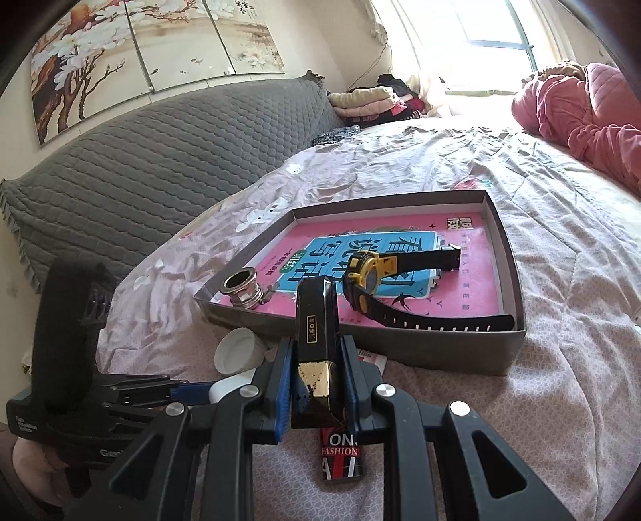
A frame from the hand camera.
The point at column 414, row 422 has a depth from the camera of 6.1 centimeters.
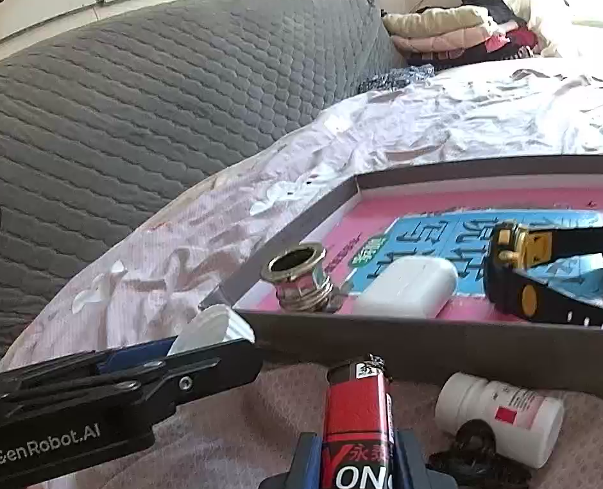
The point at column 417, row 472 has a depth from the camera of 8.1 centimeters.
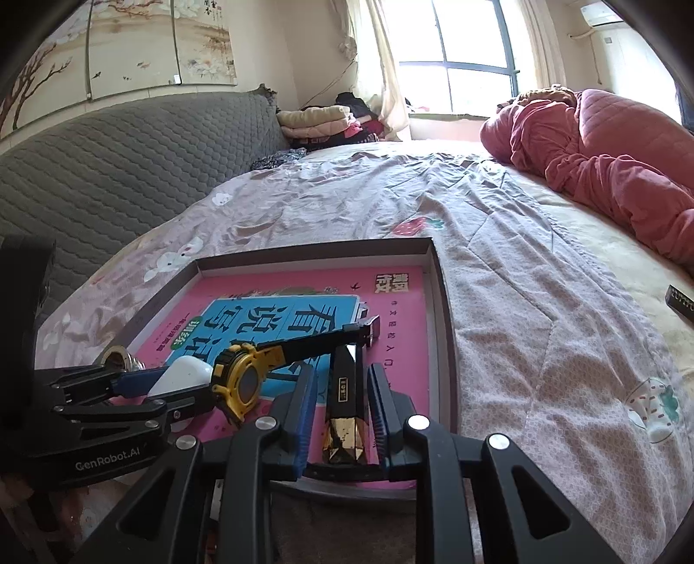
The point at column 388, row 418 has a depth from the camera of 8.1 centimeters.
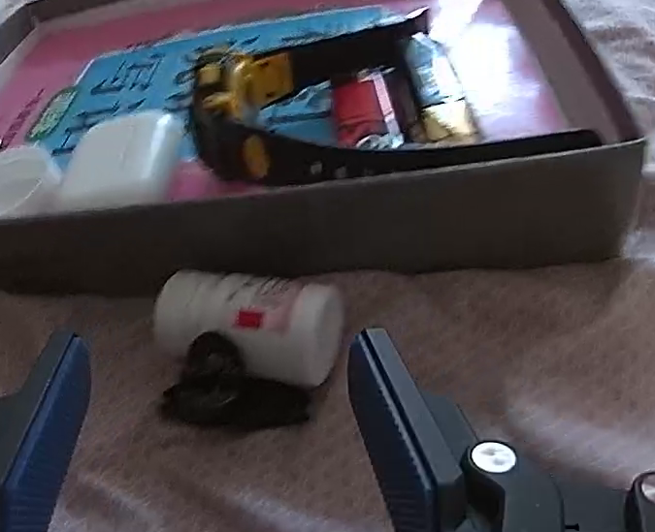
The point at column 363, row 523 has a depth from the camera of 13.1 centimeters.
